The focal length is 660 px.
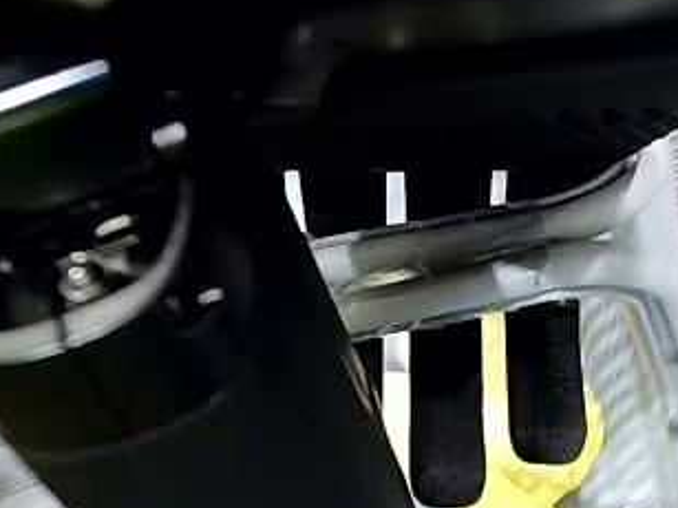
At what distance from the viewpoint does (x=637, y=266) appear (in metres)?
0.106

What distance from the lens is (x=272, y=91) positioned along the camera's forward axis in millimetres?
57

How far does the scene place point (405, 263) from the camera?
0.106 m

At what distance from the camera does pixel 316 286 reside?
0.220ft

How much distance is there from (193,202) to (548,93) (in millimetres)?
31

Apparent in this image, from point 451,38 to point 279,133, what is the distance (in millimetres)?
17

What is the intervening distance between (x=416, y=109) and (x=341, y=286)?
0.052 metres

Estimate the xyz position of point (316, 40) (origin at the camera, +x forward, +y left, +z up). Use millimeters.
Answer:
(54, 1, 16)

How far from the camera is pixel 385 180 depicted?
11.0cm

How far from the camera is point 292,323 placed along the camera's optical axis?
62 mm

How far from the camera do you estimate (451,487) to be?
0.123 metres

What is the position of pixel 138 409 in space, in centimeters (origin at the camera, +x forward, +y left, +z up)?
(5.6, 1.7, -1.3)

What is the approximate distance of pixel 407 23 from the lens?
53 mm

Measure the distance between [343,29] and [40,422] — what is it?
4.1cm

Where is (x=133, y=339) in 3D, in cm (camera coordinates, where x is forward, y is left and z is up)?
(5.4, 1.6, -0.7)

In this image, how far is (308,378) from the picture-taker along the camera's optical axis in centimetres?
6.4

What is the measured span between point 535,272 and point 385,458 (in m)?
0.044
